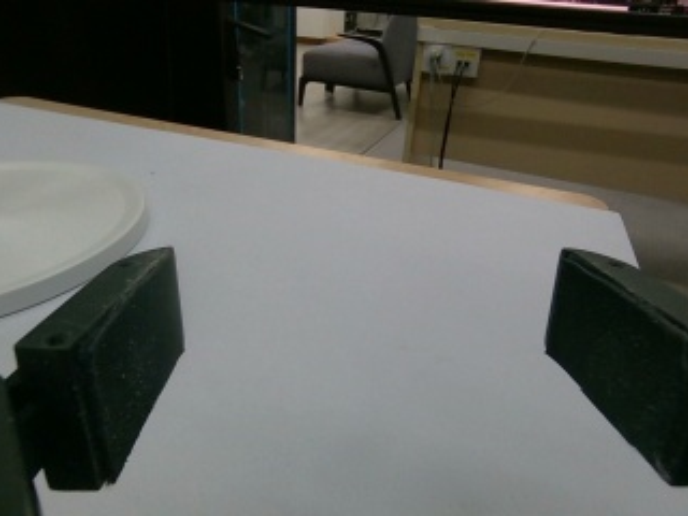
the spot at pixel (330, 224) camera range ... 33 centimeters.
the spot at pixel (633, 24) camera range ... 90 centimeters.
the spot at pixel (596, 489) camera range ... 16 centimeters.
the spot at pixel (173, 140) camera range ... 47 centimeters.
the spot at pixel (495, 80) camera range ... 137 centimeters.
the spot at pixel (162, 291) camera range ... 9 centimeters.
